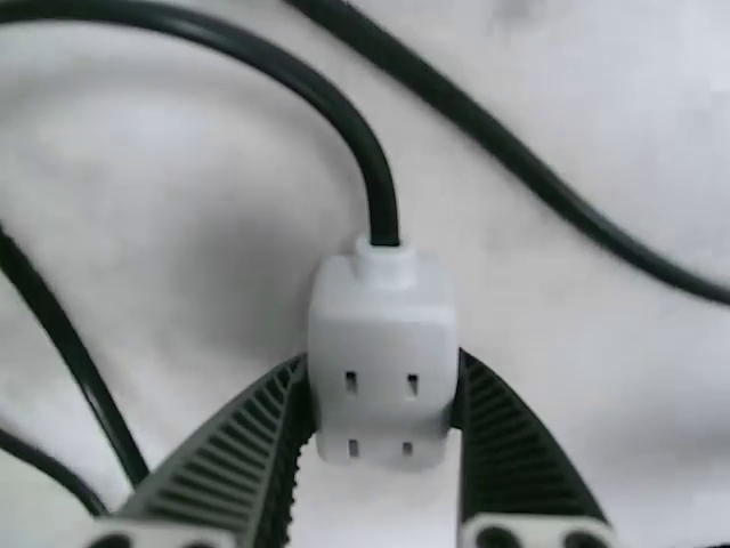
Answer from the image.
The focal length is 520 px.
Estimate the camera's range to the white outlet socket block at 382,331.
The white outlet socket block at 382,331 sits about 0.098 meters away.
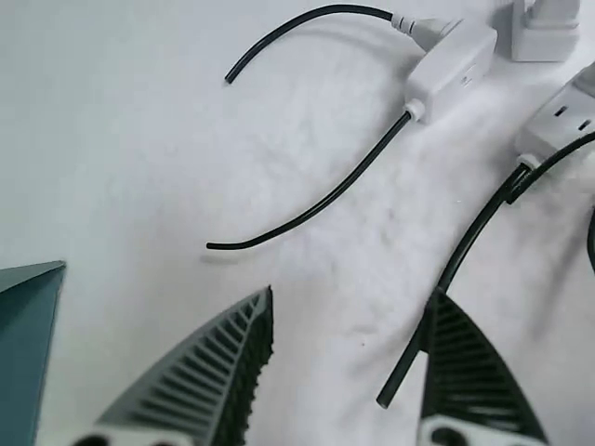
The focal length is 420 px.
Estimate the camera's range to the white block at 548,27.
The white block at 548,27 sits about 0.194 meters away.
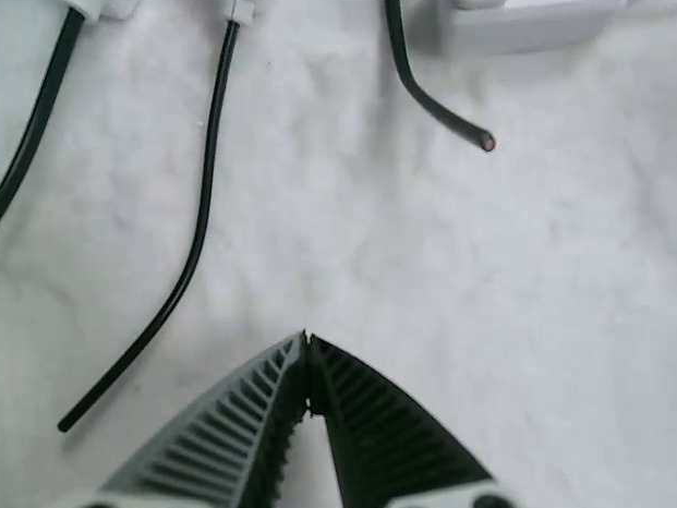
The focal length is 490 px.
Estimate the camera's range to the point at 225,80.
The point at 225,80 sits about 0.143 meters away.
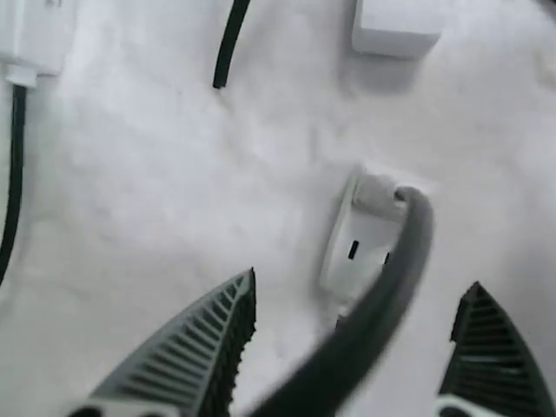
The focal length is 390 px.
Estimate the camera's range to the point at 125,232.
The point at 125,232 sits about 0.156 meters away.
